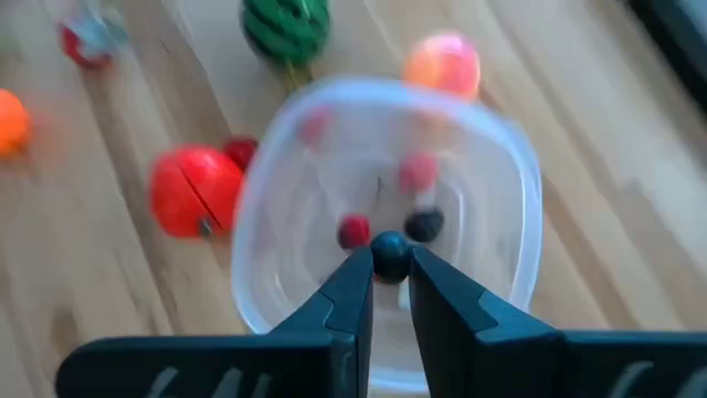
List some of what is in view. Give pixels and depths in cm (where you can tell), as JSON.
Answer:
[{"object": "small dark round berry", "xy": [389, 254], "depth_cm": 10.8}, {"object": "clear round plastic tupperware", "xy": [386, 210]}]

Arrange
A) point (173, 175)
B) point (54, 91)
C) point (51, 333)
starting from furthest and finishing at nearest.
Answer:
1. point (54, 91)
2. point (51, 333)
3. point (173, 175)

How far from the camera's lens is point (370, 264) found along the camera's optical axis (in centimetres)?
9.2

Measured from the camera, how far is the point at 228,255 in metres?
0.249

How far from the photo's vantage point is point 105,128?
0.264 m

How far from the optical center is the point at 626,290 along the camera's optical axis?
25.0 centimetres

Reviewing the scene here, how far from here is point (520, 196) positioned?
0.261m

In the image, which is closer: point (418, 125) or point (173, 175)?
point (173, 175)

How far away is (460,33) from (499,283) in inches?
7.60

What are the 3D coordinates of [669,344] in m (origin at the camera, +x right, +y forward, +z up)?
(0.031, 0.036, -0.014)

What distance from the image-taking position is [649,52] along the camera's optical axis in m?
0.284

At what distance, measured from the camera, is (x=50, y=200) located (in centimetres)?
25.4

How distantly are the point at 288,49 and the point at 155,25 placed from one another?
0.129 m

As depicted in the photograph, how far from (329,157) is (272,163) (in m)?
0.043

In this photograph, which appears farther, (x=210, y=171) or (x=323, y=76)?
(x=323, y=76)

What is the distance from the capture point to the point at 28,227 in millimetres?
251

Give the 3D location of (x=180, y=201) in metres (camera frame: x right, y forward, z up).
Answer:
(-0.106, 0.209, -0.001)

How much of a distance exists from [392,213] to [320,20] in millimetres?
138
